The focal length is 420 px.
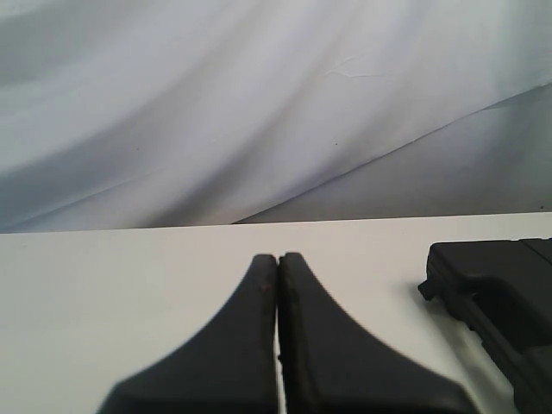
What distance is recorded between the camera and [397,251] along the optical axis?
626mm

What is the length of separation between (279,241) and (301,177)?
349 millimetres

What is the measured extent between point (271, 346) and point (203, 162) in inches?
35.44

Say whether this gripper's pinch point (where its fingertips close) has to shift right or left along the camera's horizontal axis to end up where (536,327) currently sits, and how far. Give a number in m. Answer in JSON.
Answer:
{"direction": "right", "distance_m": 0.233}

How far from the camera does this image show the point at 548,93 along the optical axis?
37.78 inches

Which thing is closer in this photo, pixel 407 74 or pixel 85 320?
pixel 85 320

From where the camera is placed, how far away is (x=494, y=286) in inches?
17.44

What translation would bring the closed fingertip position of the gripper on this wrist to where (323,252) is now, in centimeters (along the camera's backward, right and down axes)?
(-50.9, 7.0, 6.4)

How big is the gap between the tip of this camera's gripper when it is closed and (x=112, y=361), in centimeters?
38.0

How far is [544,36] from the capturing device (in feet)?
2.989

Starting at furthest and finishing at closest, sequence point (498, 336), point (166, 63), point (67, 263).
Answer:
point (166, 63)
point (67, 263)
point (498, 336)

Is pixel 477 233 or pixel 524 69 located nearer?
pixel 477 233

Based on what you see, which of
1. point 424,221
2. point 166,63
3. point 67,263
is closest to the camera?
point 67,263

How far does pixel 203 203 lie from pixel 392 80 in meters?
0.506

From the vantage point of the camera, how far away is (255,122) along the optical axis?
3.061ft

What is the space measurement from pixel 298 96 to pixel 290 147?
4.60 inches

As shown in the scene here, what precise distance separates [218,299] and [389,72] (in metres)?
0.646

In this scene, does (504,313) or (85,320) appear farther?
(85,320)

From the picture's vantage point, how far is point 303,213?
3.396 feet

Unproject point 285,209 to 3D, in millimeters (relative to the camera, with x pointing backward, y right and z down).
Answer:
(-1024, 26, 51)

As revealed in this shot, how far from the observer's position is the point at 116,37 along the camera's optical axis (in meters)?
0.856

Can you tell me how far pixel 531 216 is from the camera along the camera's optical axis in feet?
2.430

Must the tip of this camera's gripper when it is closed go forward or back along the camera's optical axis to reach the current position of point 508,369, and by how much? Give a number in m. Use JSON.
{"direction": "forward", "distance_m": 0.235}

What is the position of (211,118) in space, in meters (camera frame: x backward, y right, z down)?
(-0.920, -0.136, -0.150)

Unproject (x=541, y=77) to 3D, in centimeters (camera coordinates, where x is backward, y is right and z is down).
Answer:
(-94.6, 58.8, -24.4)

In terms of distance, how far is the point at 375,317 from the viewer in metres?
0.480

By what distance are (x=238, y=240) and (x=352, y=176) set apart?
43.0 cm
